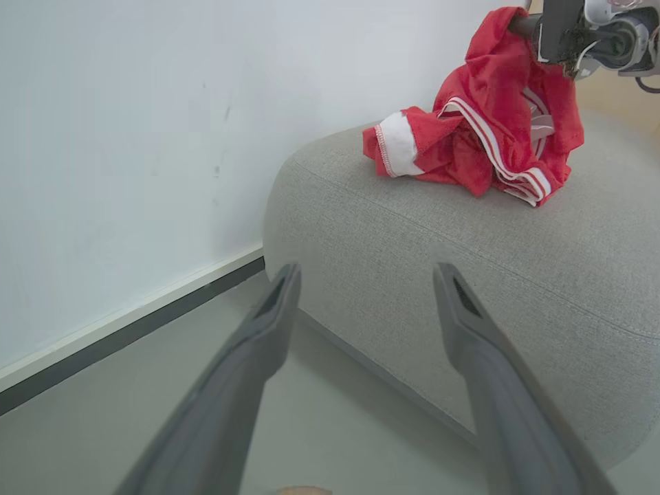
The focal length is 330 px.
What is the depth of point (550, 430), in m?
0.063
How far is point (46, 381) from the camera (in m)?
0.444
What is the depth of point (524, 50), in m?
0.350
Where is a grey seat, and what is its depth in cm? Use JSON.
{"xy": [570, 265], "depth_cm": 33.7}
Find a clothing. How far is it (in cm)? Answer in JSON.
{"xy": [497, 136], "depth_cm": 36.4}
